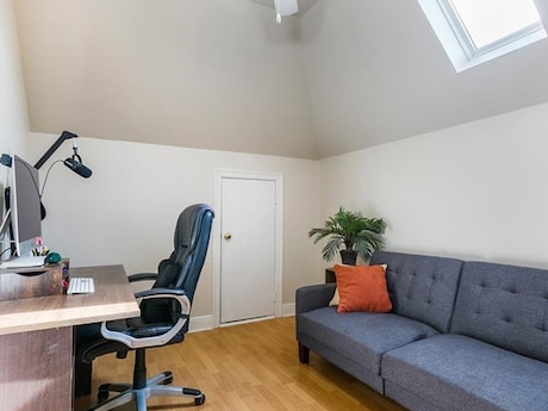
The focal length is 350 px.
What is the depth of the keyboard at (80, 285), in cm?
190.5
